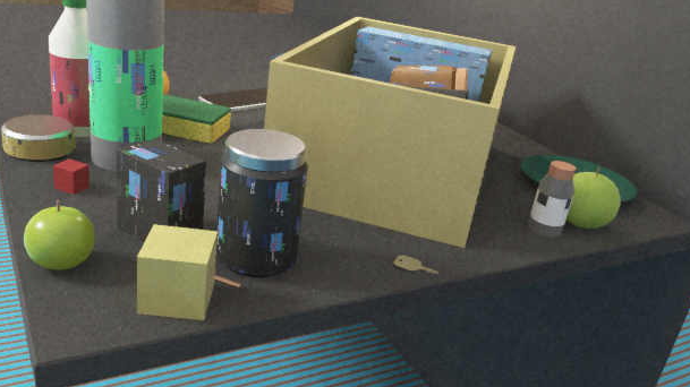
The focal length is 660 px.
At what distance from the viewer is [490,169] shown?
101.2cm

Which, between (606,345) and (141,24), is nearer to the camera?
(141,24)

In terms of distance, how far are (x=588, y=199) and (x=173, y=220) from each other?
50.3 cm

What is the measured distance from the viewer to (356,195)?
78.0cm

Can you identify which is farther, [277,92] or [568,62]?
[568,62]

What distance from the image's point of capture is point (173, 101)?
0.99 metres

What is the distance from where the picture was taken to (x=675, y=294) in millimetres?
972

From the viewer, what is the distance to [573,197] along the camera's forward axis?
0.83 m

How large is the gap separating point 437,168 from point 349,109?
0.392ft

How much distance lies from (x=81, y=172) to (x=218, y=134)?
249 millimetres

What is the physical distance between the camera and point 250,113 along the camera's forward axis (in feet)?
3.59

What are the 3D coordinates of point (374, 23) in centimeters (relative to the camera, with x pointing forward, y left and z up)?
(107.0, -4.8, 27.6)

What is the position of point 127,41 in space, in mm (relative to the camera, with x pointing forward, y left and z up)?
(760, 251, 176)

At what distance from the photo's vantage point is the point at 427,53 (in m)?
0.98

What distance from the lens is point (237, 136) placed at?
0.63m

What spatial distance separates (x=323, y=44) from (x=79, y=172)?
1.179 ft

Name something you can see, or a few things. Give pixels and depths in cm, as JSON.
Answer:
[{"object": "can", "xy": [37, 138], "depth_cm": 80.4}, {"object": "jar", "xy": [261, 201], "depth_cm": 60.9}, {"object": "cube", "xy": [176, 272], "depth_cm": 55.5}, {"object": "key", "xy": [411, 265], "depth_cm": 70.7}]
